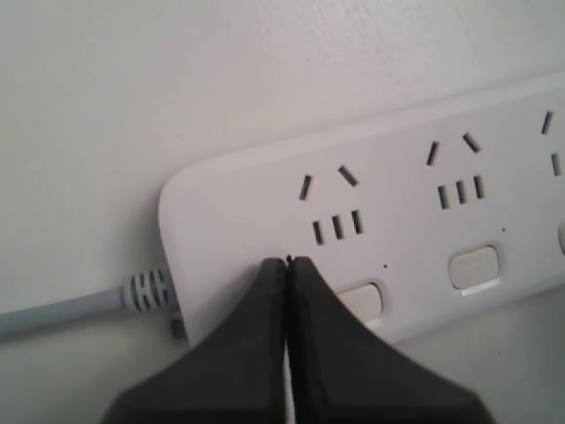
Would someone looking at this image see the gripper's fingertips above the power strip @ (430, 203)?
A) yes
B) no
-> B
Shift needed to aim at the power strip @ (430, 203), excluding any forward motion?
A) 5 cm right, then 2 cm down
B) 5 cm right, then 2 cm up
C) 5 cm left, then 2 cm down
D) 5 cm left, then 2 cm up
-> B
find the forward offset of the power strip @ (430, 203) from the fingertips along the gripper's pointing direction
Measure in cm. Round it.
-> 3 cm
